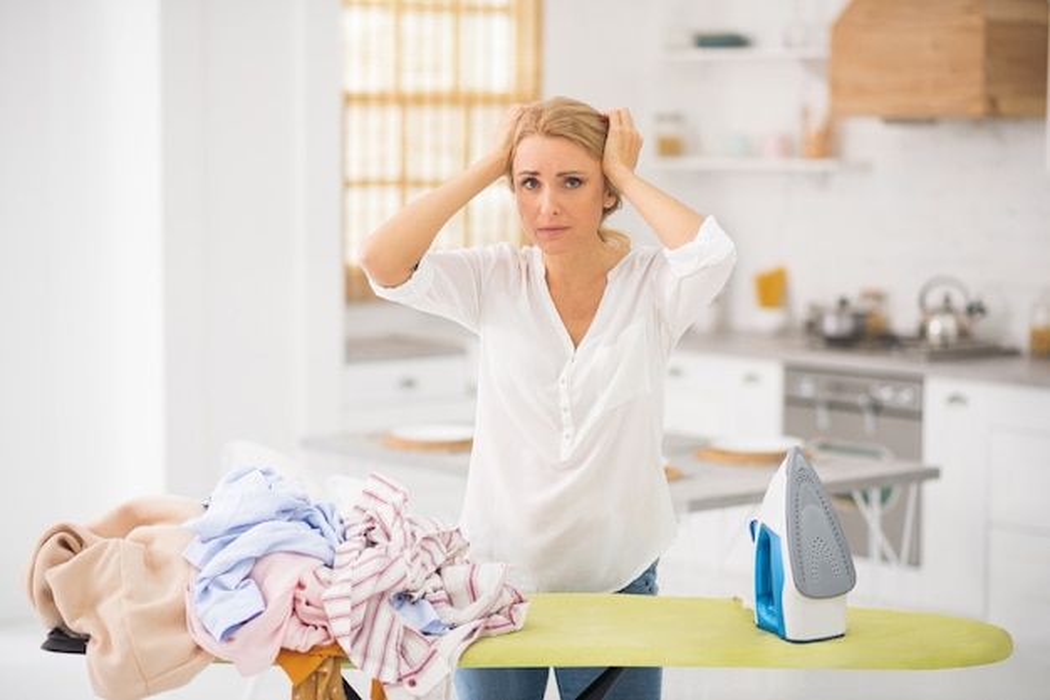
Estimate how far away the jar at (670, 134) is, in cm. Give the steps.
Opposite edges: (670, 111), (670, 157)
Actual span across the view ≈ 18.9 cm
Apparent span = 157 − 111 = 46 px
Focal length ≈ 1710 px
Depth = focal length × actual span ÷ apparent span = 1710 × 18.9 ÷ 46 = 702.6 cm
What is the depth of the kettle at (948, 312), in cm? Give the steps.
Opposite edges: (946, 275), (946, 346)
Actual span across the view ≈ 25.0 cm
Apparent span = 346 − 275 = 71 px
Depth = focal length × actual span ÷ apparent span = 1710 × 25.0 ÷ 71 = 602.1 cm
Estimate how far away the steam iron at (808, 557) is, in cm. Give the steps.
Opposite edges: (795, 447), (807, 642)
Actual span across the view ≈ 29.2 cm
Apparent span = √((807 − 795)² + (642 − 447)²) = 195 px
Depth = focal length × actual span ÷ apparent span = 1710 × 29.2 ÷ 195 = 256.1 cm
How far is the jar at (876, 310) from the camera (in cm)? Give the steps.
Opposite edges: (872, 288), (876, 338)
Actual span across the view ≈ 18.6 cm
Apparent span = √((876 − 872)² + (338 − 288)²) = 50 px
Depth = focal length × actual span ÷ apparent span = 1710 × 18.6 ÷ 50 = 636.1 cm
